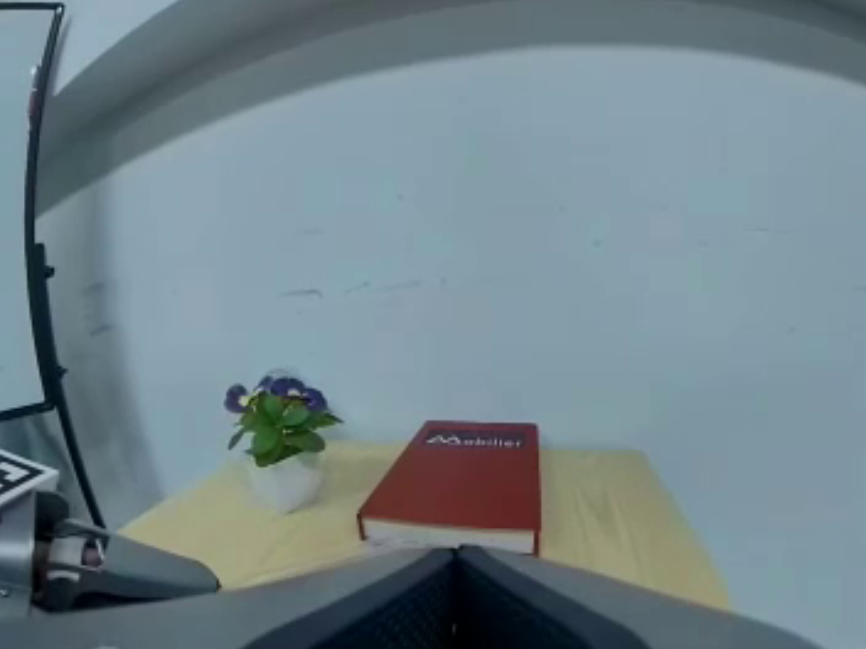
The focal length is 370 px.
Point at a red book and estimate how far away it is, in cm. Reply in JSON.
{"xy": [461, 487], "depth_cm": 36.1}
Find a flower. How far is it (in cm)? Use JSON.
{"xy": [281, 421], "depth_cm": 33.9}
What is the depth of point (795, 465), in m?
0.453
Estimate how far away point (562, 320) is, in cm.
48.7
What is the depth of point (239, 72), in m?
0.492
